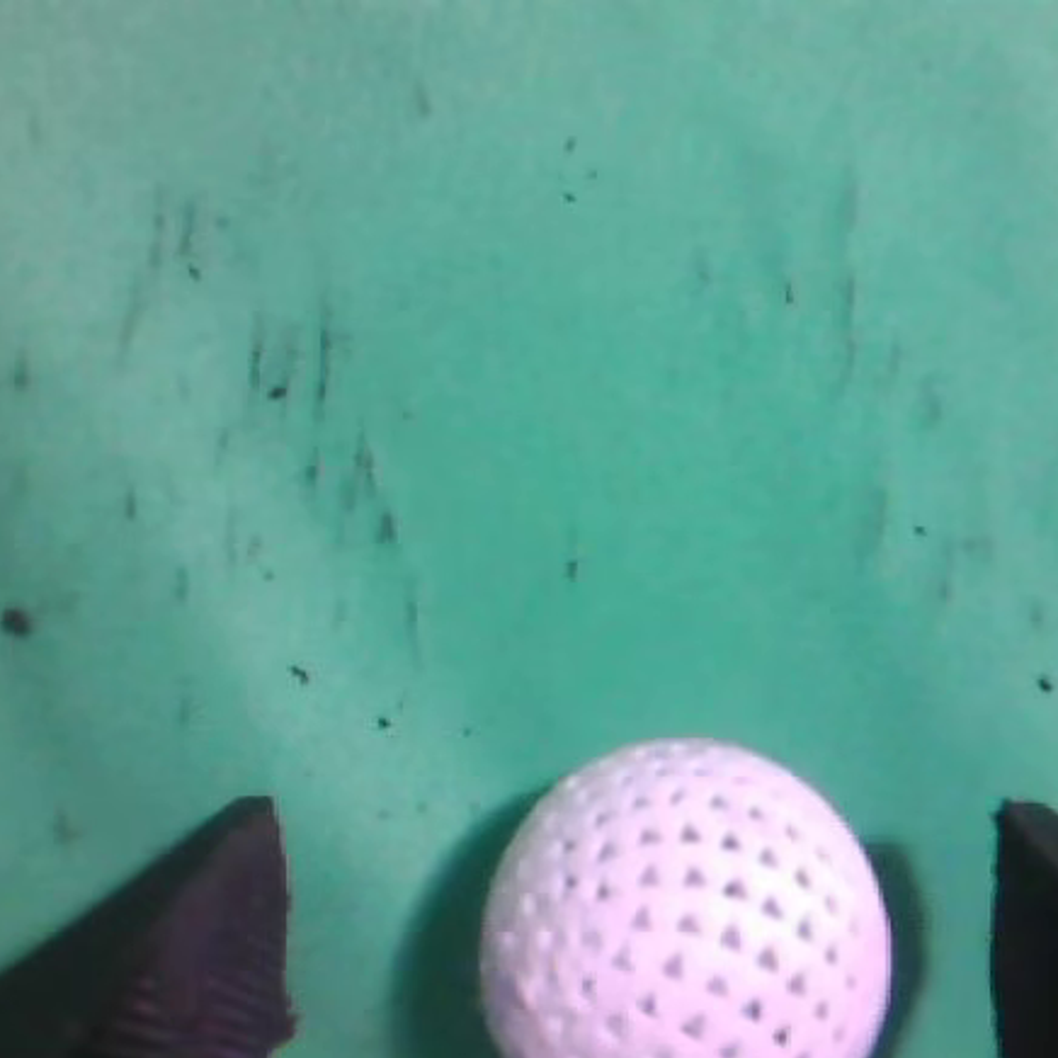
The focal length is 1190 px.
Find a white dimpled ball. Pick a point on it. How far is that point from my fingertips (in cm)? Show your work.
Where the fingertips would meet: at (629, 789), depth ≈ 12.1 cm
White dimpled ball: at (687, 959), depth ≈ 10.1 cm
Ahead = object depth − fingertip depth = 10.1 − 12.1 = -2.0 cm
Right of the fingertips ≈ 0.5 cm
Down from the fingertips ≈ 1.0 cm
Straight-line distance = √(ahead² + right² + down²) = √((-2.0)² + 0.5² + 1.0²) = 2.3 cm
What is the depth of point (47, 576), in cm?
13.4
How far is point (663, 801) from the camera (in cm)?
10.8
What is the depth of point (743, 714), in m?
0.137
